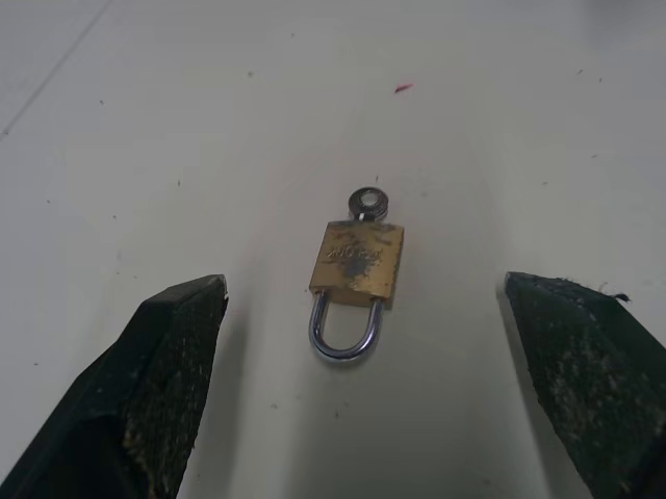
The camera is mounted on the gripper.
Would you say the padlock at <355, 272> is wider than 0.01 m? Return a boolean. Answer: true
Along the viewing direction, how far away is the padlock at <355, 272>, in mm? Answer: 110
